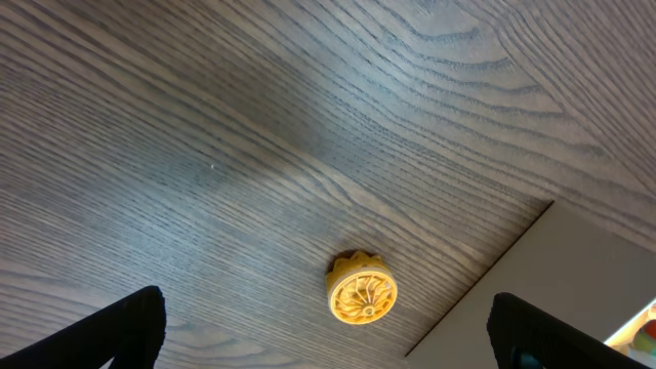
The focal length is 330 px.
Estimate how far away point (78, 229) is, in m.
0.21
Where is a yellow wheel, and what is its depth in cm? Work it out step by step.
Location: (361, 283)
Opposite edges: (329, 300), (392, 275)
Size in pixels = √((392 - 329)² + (300 - 275)²) = 68 px
True size ≈ 4.8 cm
Distance from the camera = focal length × true size / size in pixels = 330 × 4.8 / 68 = 23.3 cm
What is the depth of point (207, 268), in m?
0.24
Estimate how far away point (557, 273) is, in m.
0.24
